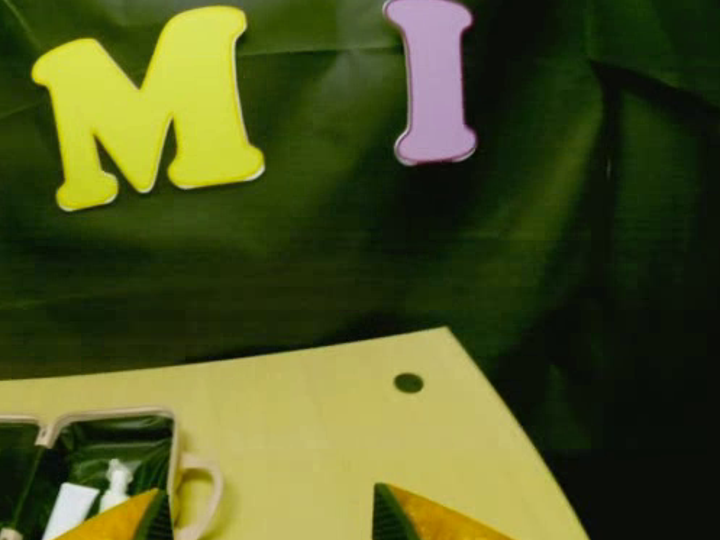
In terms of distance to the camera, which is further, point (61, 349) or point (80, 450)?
point (61, 349)

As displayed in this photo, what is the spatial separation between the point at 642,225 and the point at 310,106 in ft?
2.58

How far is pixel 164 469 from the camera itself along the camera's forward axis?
0.57 meters

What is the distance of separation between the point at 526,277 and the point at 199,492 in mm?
809

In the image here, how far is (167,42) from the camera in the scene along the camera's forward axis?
645 mm

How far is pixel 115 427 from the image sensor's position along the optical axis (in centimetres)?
62.3

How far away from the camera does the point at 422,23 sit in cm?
71.4

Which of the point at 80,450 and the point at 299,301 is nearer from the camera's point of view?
the point at 80,450

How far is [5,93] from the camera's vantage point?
2.065ft

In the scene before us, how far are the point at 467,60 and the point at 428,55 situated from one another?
3.04 inches

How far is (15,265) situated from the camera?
74.8 centimetres

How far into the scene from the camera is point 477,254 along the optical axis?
0.95 m

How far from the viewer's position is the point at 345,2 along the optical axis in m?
0.67

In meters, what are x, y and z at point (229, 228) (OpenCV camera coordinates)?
(-0.218, -0.086, 0.790)

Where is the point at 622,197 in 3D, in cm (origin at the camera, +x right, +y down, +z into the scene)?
(61.1, -21.0, 97.3)

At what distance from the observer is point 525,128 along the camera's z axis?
0.88m

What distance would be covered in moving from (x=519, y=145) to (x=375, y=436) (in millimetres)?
671

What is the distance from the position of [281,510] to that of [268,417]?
20.9 centimetres

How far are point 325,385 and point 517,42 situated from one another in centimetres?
83.2

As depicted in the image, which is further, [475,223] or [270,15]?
[475,223]

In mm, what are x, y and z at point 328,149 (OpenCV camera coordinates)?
(-45, -227, 768)
